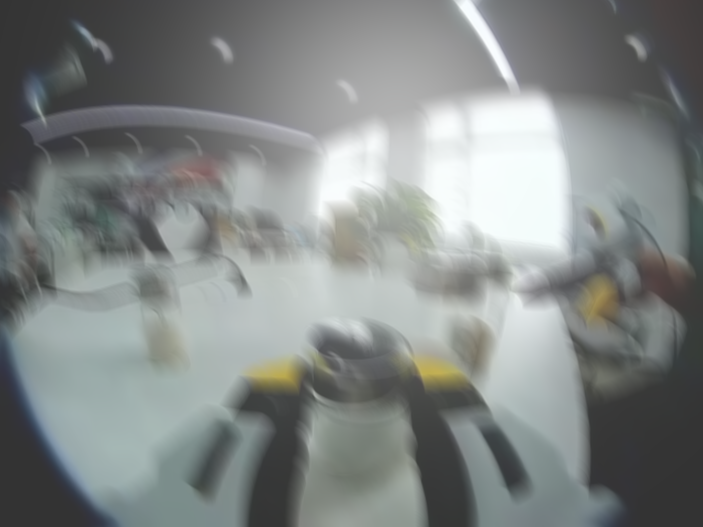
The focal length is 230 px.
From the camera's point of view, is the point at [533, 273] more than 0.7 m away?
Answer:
yep
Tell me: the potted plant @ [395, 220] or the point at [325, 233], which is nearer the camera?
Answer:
the potted plant @ [395, 220]
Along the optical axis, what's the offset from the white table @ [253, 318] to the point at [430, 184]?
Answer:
2.26 m
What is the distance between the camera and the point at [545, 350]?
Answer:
0.23 m
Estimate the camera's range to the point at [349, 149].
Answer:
3.66 m
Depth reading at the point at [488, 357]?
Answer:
0.23 m
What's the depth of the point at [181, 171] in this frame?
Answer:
3.58 m
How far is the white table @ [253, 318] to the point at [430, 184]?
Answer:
2.67 m
